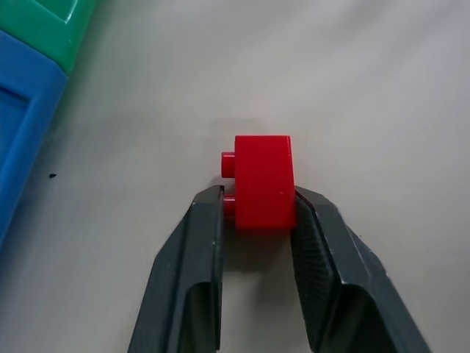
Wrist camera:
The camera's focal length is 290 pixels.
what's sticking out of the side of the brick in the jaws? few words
small round studs
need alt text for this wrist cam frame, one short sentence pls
A robot gripper holds a small toy brick above a pale surface, with colored plastic containers at the left edge.
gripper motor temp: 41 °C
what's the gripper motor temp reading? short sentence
The gripper motor is at 41 °C.
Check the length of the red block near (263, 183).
3.1 cm
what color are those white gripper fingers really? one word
Black
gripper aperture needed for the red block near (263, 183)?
1.8 cm
